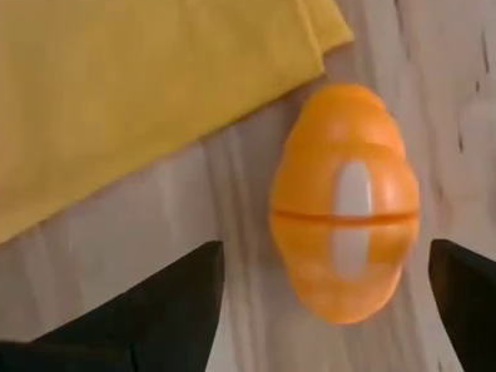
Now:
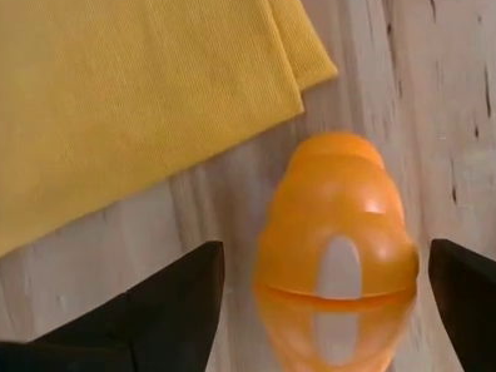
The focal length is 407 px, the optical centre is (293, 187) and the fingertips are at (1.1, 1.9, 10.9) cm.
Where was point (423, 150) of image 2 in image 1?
[430, 104]
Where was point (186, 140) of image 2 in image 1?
[220, 102]
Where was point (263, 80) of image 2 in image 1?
[289, 43]
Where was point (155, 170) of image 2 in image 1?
[193, 131]
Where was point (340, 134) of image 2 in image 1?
[350, 86]
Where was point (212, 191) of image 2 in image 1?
[244, 155]
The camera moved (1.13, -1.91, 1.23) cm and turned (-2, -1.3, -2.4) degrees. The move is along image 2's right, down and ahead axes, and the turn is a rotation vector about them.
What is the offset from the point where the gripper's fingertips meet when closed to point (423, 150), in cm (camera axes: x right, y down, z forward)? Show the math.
Same point in image 1: (430, 104)
Lens distortion: small
Corrected for the turn = (430, 104) rotated by (2, 1.3, 2.4) degrees = (445, 94)
Shift in y = 94 - 150 = -56 px
Pixels from centre = 94 - 187 = -93 px
Depth = (focal length * move down - pixels from centre * move ahead) / shift = (407 * (-1.91) - (-93) * 1.23) / (-56) = (-777.37 - (-114.39)) / (-56) = -662.98 / (-56) = 11.8 cm
Right of the camera = (x - centre x) * depth / focal length = (423 - 293) * 11.8 / 407 = 3.8 cm
Down from the camera = (y - centre y) * depth / focal length = (150 - 187) * 11.8 / 407 = -1.1 cm
From the fingertips = (right, down, depth) - fingertips = (3.8, -1.1, 11.8) - (1.1, 1.9, 10.9) = (2.7, -3.0, 0.9) cm
Between the fingers? no
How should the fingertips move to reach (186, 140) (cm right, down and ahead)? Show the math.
Same point in image 1: (220, 102)
Lens distortion: small
Corrected for the turn = (220, 102) rotated by (2, 1.3, 2.4) degrees = (233, 85)
Shift in y = 85 - 140 = -55 px
Pixels from centre = 85 - 187 = -102 px
Depth = (focal length * move down - pixels from centre * move ahead) / shift = (407 * (-1.91) - (-102) * 1.23) / (-55) = (-777.37 - (-125.46)) / (-55) = -651.91 / (-55) = 11.9 cm
Right of the camera = (x - centre x) * depth / focal length = (186 - 293) * 11.9 / 407 = -3.1 cm
Down from the camera = (y - centre y) * depth / focal length = (140 - 187) * 11.9 / 407 = -1.4 cm
From the fingertips = (right, down, depth) - fingertips = (-3.1, -1.4, 11.9) - (1.1, 1.9, 10.9) = (-4.2, -3.3, 1.0) cm
Between the fingers? no
